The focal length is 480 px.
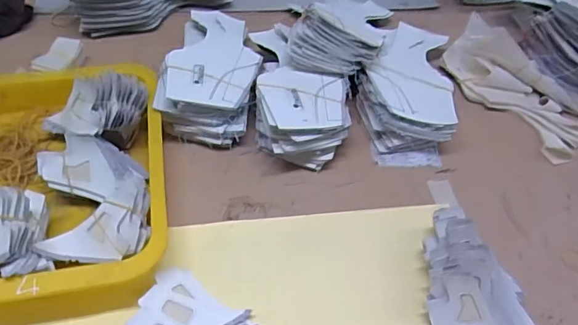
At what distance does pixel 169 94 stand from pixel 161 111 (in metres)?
0.02

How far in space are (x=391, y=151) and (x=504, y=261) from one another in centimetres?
15.1

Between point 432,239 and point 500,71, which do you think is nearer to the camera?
point 432,239

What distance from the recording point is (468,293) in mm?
378

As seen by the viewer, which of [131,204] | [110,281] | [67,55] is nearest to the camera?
[110,281]

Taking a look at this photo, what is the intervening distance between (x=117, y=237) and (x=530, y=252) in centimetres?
37.2

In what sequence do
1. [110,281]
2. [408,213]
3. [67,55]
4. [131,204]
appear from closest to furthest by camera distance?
[110,281], [131,204], [408,213], [67,55]

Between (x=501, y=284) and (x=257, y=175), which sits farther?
(x=257, y=175)

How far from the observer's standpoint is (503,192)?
1.595 ft

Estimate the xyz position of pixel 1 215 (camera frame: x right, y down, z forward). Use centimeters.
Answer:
(-22.4, 4.1, 37.2)

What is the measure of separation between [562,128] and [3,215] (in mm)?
564

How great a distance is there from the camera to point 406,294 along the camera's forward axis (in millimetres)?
407

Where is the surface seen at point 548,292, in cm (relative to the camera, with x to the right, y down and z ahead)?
(22.9, 11.5, 42.0)

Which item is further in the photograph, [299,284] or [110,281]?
[299,284]

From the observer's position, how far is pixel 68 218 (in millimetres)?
432

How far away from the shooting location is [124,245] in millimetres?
395

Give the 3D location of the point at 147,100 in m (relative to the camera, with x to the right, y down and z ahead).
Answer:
(-0.141, -0.062, 0.477)

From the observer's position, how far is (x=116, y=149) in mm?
455

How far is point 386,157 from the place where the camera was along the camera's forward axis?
50.8cm

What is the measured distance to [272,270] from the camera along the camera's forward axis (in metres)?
0.41

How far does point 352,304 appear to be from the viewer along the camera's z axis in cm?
39.8

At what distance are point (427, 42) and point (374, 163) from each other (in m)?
0.21

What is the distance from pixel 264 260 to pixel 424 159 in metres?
0.21
